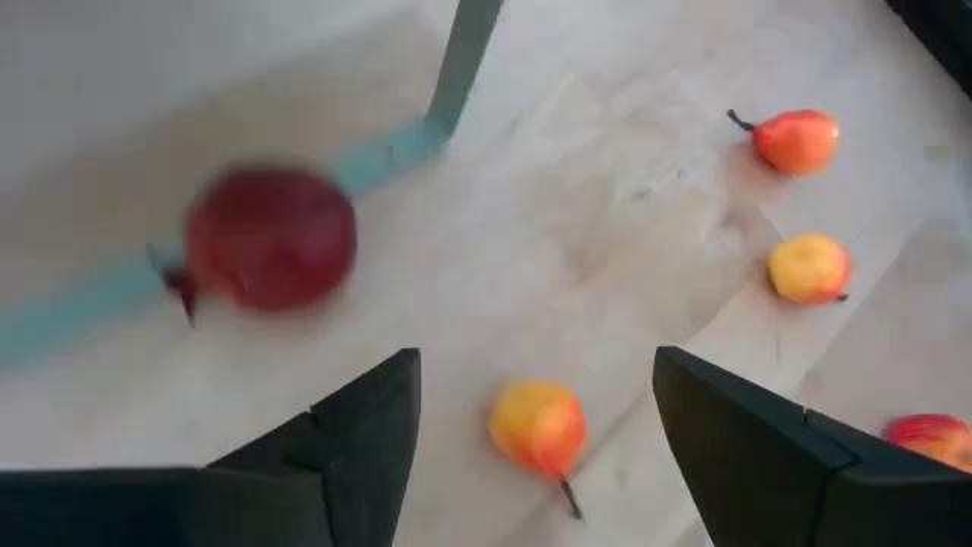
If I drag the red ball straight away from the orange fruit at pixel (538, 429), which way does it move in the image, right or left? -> Left.
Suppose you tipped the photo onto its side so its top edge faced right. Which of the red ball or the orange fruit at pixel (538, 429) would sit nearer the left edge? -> The orange fruit.
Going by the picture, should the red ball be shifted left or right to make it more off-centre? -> Left.
